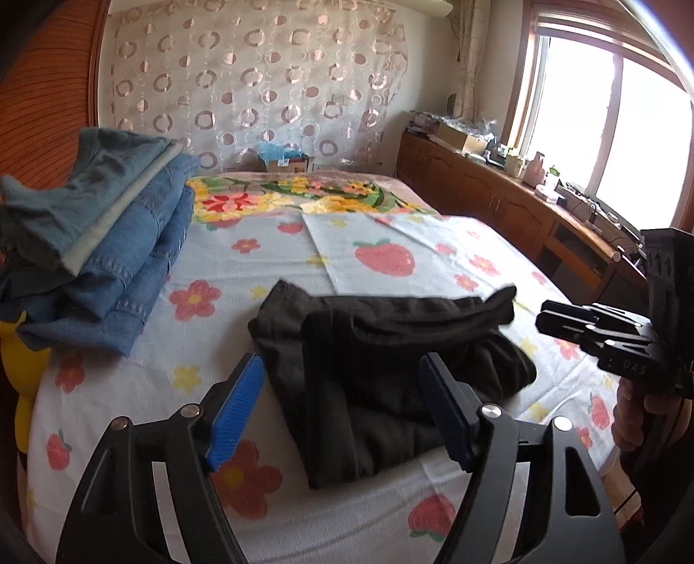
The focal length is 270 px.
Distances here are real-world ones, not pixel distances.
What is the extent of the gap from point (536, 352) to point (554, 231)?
3.868 ft

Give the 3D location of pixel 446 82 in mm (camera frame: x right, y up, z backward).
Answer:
(903, 1784, -1634)

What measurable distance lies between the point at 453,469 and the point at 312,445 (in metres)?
0.10

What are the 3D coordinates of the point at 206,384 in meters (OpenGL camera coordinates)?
(-0.096, -0.065, -0.166)

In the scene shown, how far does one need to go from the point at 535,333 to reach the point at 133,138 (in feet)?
1.72

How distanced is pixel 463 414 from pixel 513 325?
0.814 feet

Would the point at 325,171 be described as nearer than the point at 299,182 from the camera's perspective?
No

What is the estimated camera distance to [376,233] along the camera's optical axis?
1.180 ft

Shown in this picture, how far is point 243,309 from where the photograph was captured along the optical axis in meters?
0.22

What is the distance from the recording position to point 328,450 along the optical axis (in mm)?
124

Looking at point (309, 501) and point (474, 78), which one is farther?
point (474, 78)

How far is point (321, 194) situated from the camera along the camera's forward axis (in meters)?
1.10

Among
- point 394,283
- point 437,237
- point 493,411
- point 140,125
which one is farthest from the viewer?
point 140,125

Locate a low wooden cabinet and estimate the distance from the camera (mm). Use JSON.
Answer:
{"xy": [512, 203], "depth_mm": 1187}

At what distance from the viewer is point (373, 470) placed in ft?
0.44

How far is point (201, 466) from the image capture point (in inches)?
2.04

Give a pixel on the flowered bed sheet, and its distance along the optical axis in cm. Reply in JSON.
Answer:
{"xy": [391, 255], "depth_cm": 32.2}

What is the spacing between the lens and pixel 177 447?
0.05 meters

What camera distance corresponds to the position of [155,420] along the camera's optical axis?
0.444ft
